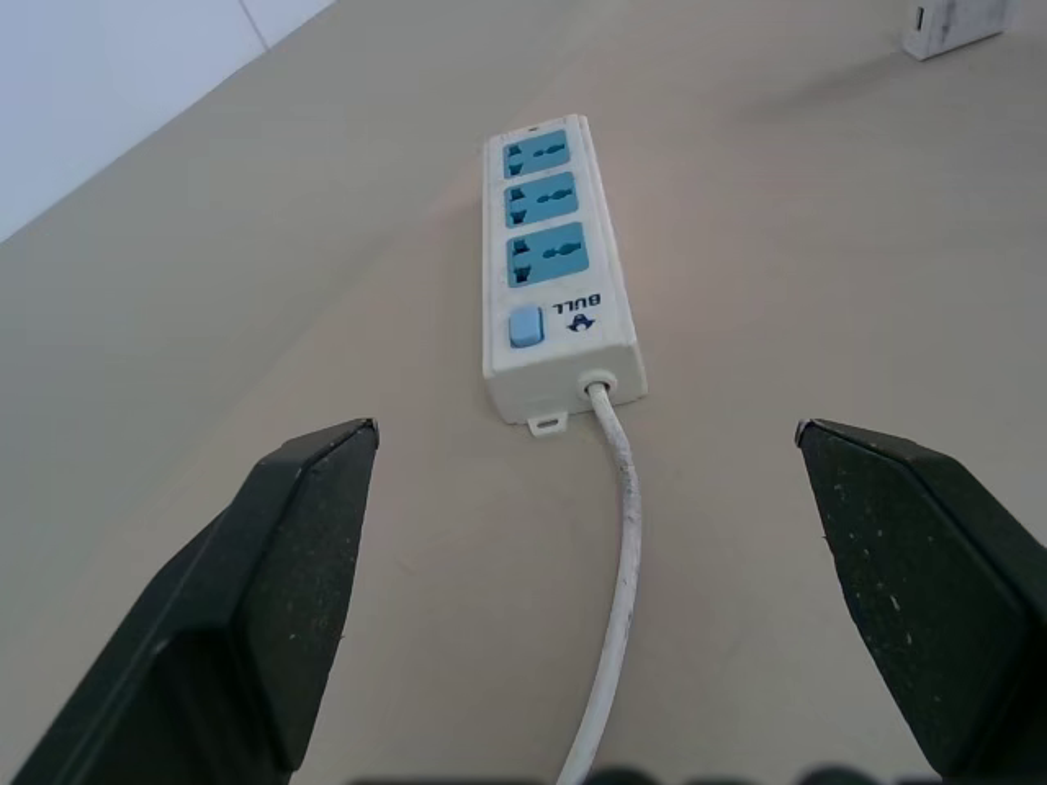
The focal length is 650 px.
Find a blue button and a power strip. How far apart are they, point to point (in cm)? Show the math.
Blue button: pixel (525, 319), depth ≈ 23.1 cm
Power strip: pixel (558, 318), depth ≈ 23.0 cm
Gap in the image plane ≈ 1.2 cm
Depth gap = 23.1 − 23.0 = 0.1 cm
Distance = √(gap in the image plane² + depth gap²) = √(1.2² + 0.1²) = 1.2 cm
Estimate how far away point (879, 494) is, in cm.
8.0
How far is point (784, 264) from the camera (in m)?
0.267
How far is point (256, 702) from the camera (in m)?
0.062
